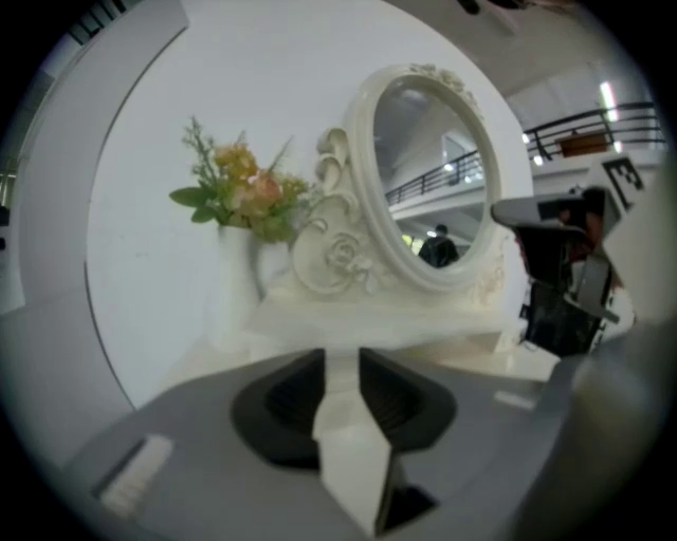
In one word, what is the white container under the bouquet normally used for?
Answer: Display
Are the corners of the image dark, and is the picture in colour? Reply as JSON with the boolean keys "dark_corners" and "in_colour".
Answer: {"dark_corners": true, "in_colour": true}
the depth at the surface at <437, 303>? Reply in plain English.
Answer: The surface at <437, 303> sits 34.6 centimeters from the camera.
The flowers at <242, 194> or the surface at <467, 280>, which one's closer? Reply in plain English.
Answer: Comparing the surface at <467, 280> with the flowers at <242, 194>, the nearer to the camera is the flowers at <242, 194>.
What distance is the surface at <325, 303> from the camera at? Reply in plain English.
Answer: The estimated depth of the surface at <325, 303> from the camera is 28.5 centimeters.
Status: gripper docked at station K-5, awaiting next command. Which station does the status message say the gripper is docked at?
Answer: Station K-5
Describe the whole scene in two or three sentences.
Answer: A gripper with dark fingertips points towards a white surface holding an ornate oval mirror and a white vase of orange, yellow and pink flowers. A white panel stands behind them, and another piece of dark robotic equipment is on the right. In the background is a large indoor space with dark railings and bright ceiling lights.
